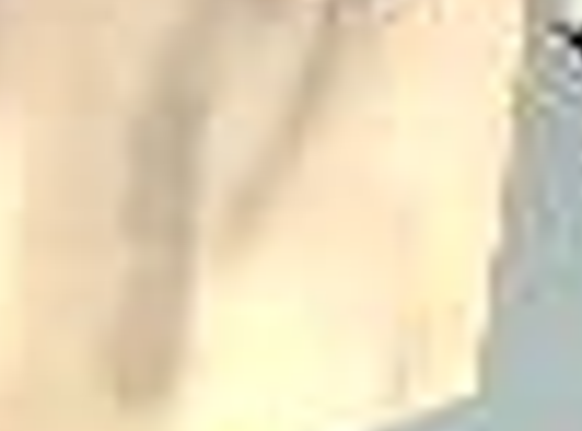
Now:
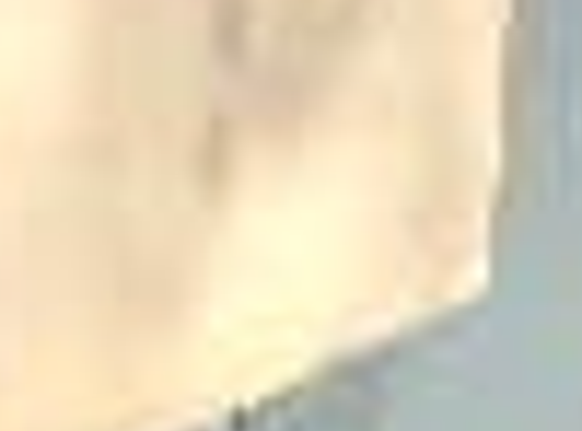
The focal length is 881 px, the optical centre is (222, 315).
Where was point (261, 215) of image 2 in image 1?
[263, 308]
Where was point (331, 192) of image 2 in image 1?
[328, 284]
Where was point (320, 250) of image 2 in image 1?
[313, 341]
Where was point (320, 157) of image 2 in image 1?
[318, 250]
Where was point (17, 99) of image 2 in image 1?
[30, 181]
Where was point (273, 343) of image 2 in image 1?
out of view
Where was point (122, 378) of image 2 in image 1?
out of view
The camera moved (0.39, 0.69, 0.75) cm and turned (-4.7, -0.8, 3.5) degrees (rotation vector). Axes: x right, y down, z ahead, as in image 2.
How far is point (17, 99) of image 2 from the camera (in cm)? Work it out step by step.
Match in image 1: (30, 181)
Lens distortion: too large to triangulate
Estimated depth ~ 32.4 cm
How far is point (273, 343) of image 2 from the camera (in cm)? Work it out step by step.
Match in image 1: out of view, so can't triangulate
Estimated depth ~ 50.4 cm
